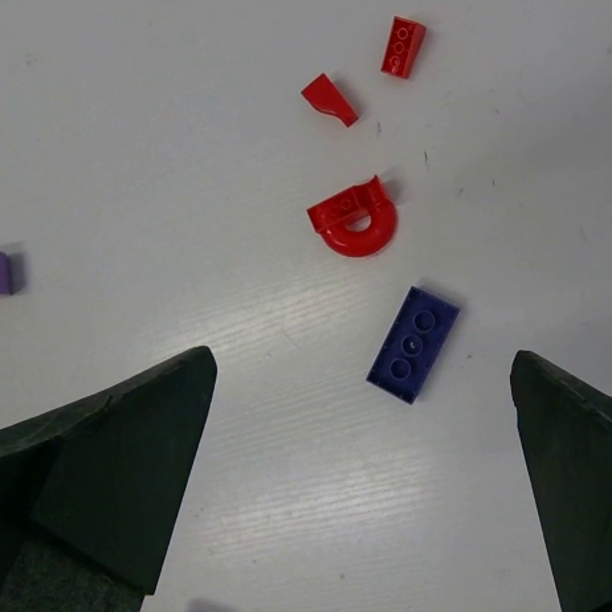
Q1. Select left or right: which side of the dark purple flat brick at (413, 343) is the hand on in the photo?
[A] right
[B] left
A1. B

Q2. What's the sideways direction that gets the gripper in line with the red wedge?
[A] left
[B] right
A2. A

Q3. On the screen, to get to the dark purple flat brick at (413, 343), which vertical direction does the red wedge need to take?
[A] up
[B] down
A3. B

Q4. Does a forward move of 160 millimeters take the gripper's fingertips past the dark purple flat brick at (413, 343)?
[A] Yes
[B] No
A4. A

